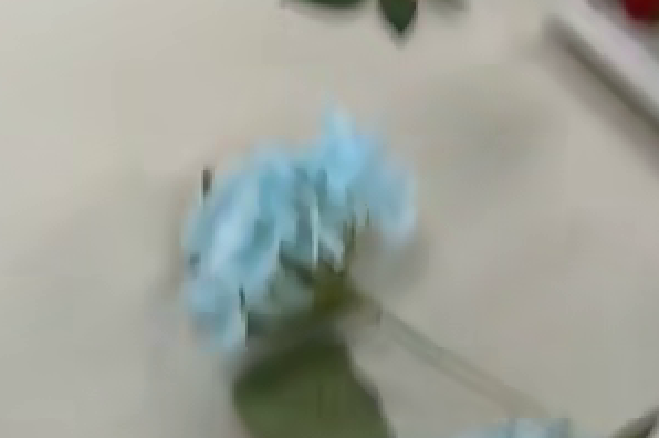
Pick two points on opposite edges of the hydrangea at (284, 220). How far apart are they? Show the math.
Actual size ≈ 6.7 cm
Opposite edges: (246, 159), (314, 268)
Size in the image = sqrt((314 - 246)^2 + (268 - 159)^2) = 128 px
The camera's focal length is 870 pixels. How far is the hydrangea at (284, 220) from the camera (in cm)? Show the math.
Depth = focal length * actual size / size in the image = 870 * 6.7 / 128 = 45.5 cm
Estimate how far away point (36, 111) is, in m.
0.499
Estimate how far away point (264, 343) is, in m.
0.465
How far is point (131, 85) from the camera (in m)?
0.537
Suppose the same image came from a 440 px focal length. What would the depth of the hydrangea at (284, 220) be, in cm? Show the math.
Depth = focal length * actual size / size in the image = 440 * 6.7 / 128 = 23.0 cm
